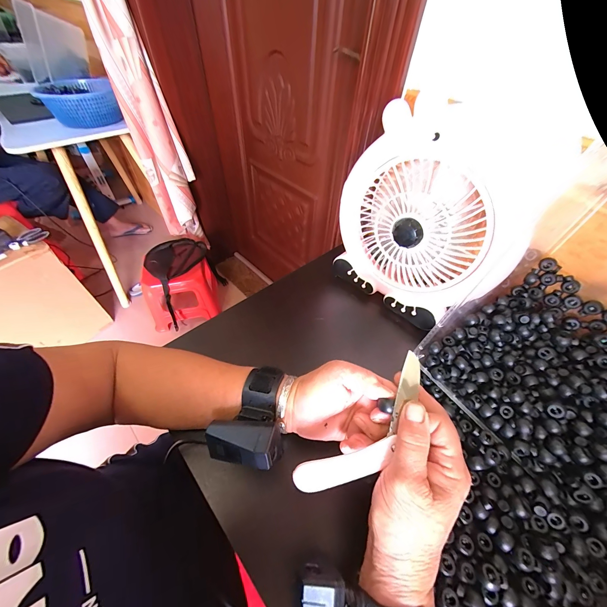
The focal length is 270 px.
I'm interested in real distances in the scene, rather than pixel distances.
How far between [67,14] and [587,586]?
7.954 feet

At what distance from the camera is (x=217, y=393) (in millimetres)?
270

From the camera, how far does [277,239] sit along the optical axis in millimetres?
1316

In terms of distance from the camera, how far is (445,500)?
187mm

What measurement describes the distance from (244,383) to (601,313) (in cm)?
42.1

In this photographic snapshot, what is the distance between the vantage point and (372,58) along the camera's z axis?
39.4cm

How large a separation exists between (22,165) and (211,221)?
0.76 meters

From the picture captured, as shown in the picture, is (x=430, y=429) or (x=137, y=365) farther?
(x=137, y=365)

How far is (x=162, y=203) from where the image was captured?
47.17 inches

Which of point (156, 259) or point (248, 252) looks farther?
point (248, 252)

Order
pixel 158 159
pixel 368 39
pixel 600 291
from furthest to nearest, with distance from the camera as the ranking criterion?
pixel 158 159 → pixel 368 39 → pixel 600 291

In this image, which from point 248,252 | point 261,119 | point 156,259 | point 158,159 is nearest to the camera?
point 261,119

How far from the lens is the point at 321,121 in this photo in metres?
0.74

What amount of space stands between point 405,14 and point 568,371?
0.49m

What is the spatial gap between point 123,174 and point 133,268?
95.5 centimetres

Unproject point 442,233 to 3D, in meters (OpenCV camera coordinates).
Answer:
(0.175, -0.088, 0.334)

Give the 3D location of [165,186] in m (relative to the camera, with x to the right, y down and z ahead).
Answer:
(-0.581, -0.492, 1.120)

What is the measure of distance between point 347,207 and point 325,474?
0.37 m

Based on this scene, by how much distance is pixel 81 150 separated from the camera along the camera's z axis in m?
1.77

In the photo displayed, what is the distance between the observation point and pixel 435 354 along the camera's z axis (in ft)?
1.19

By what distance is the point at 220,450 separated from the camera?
0.24 metres

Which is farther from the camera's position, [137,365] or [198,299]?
[198,299]

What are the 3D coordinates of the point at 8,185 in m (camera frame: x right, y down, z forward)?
(-1.172, -0.471, 1.055)
